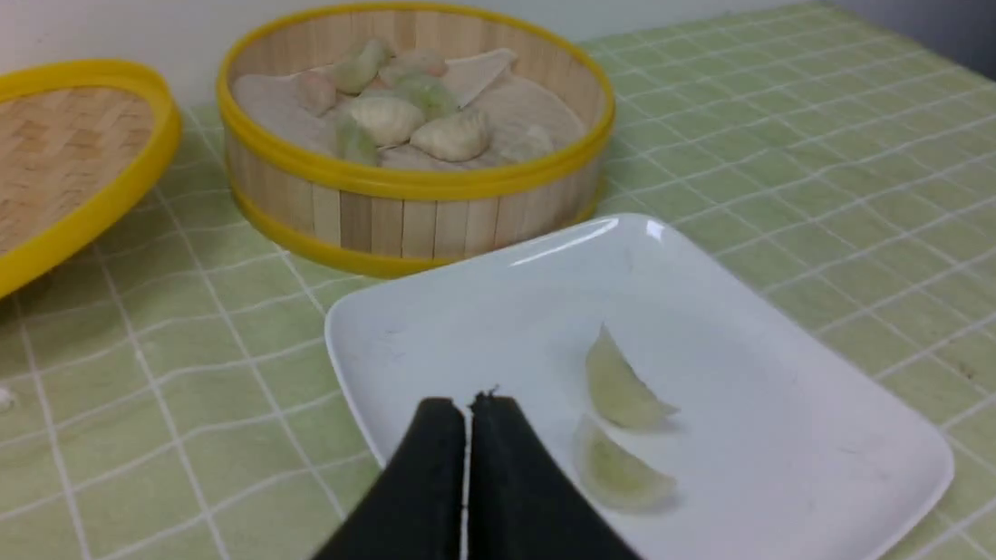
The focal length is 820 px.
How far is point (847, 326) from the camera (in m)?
0.476
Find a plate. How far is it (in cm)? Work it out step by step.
Pixel: (809, 464)
Endpoints: (373, 287), (936, 500)
Size in pixels = sqrt((936 - 373)^2 + (500 - 287)^2) = 602 px
Actual size ≈ 27.8 cm
Depth = focal length * actual size / size in pixels = 820 * 27.8 / 602 = 37.9 cm
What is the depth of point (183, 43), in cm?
61.0
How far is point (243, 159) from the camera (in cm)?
49.0
